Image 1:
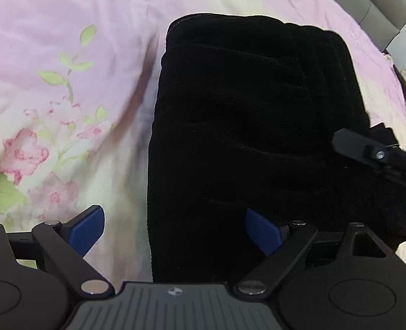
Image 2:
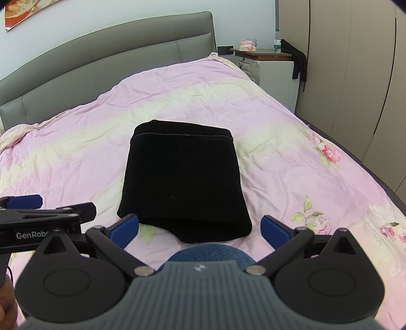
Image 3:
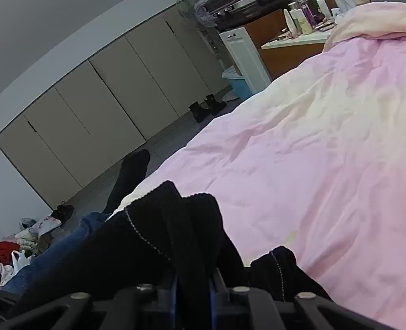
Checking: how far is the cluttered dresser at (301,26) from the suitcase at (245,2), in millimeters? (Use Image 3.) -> That's roughly 455 mm.
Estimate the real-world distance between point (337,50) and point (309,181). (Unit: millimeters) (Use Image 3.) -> I'd say 519 mm.
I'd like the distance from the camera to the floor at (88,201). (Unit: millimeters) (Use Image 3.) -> 2951 mm.
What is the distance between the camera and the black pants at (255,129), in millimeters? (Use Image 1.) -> Close to 147 mm.
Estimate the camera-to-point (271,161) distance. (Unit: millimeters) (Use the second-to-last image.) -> Point (271,161) sits about 542 mm away.
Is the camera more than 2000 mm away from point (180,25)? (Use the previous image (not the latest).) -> Nope.
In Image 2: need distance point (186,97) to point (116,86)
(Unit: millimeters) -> ~564 mm
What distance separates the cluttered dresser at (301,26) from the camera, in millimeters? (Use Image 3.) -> I'd say 1375 mm.
